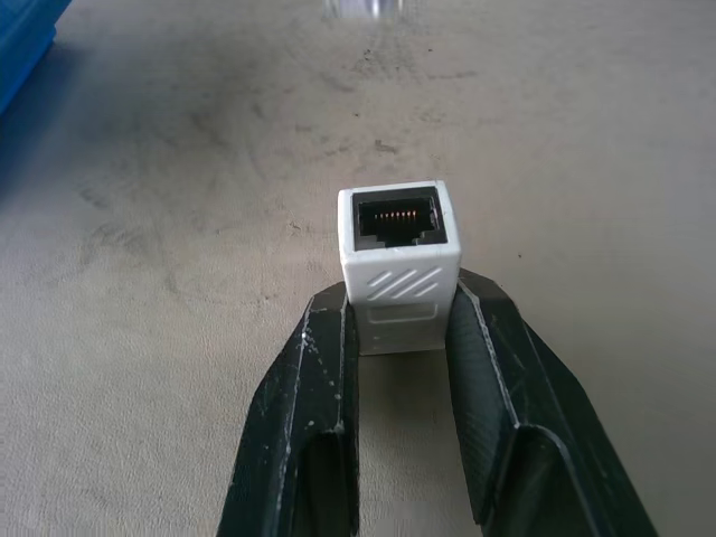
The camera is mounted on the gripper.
In camera coordinates, the spot at (312, 213) has a depth of 4.8 in.
In the real scene, the spot at (304, 147) and the spot at (502, 480) are separated by 4.3 in, point to point.
Measured in 3D, the distance from the spot at (644, 368) to the spot at (312, 213) is 3.5 in.
Looking through the camera, the spot at (502, 480) is about 2.5 in away.
From the viewpoint of this photo, the spot at (644, 368) is 3.8 in away.
